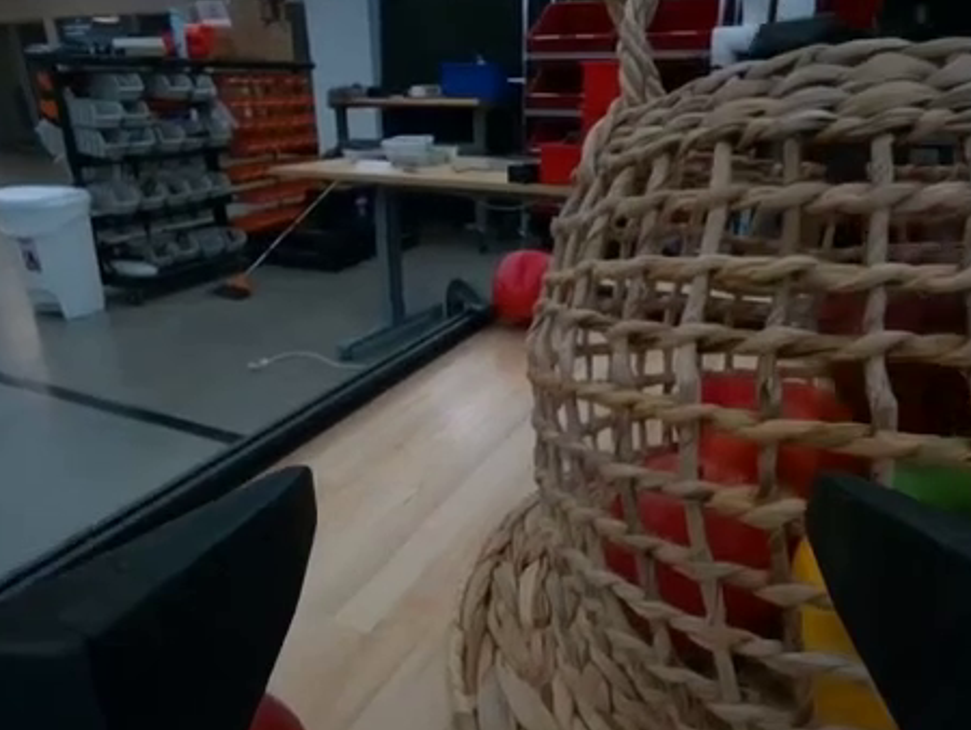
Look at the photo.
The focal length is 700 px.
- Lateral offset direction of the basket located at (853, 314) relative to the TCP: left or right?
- Pretty sure it's right.
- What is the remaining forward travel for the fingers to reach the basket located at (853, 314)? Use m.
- The basket located at (853, 314) is 0.087 meters ahead.
